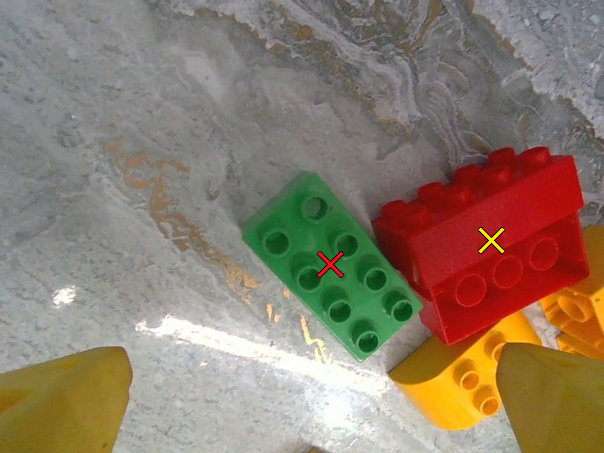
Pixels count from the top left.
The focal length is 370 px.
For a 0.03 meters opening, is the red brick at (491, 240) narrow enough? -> Nope.
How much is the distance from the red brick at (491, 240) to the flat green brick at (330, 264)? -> Approximately 0.053 meters.
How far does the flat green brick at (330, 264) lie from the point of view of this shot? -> Approximately 0.124 meters.
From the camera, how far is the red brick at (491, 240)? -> Approximately 0.120 meters.
